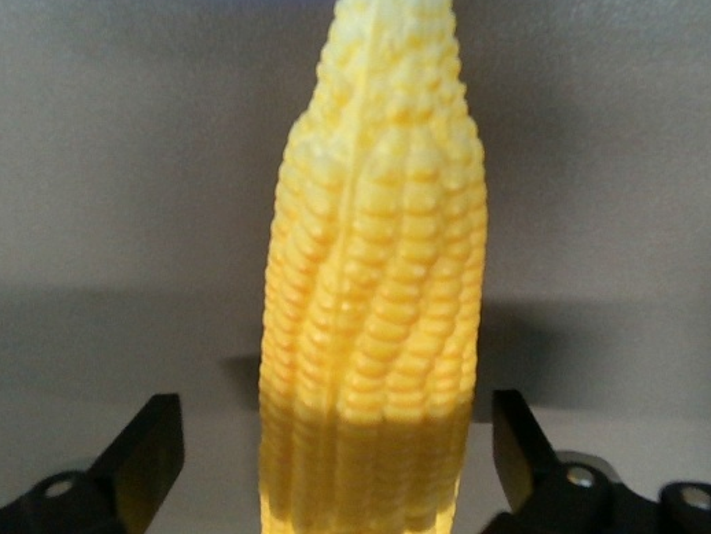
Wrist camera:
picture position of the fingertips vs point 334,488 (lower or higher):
higher
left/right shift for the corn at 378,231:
right 1cm
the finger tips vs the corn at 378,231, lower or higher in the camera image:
lower
